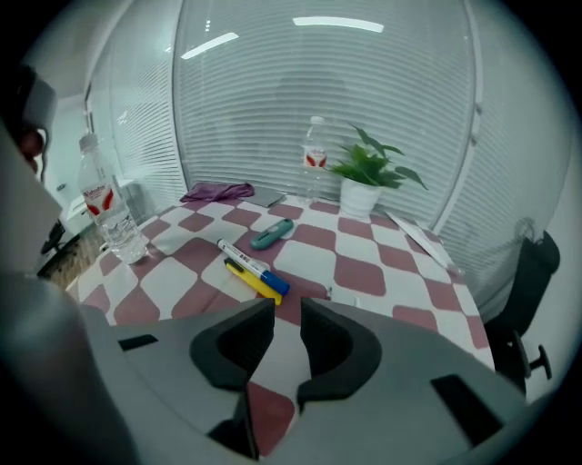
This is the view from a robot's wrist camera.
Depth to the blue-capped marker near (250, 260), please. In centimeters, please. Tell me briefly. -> The blue-capped marker near (250, 260) sits 19.2 centimeters from the camera.
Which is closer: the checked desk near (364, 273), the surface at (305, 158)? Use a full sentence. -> Between the checked desk near (364, 273) and the surface at (305, 158), the lens is nearest to the checked desk near (364, 273).
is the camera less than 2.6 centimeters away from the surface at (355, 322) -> no
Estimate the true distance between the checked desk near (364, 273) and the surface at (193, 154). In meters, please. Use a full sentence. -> The checked desk near (364, 273) and the surface at (193, 154) are 0.763 meters apart.
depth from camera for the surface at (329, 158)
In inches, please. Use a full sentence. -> In camera coordinates, the surface at (329, 158) has a depth of 15.4 inches.
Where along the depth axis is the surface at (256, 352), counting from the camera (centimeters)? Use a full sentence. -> The range from the camera to the surface at (256, 352) is 7.7 centimeters.
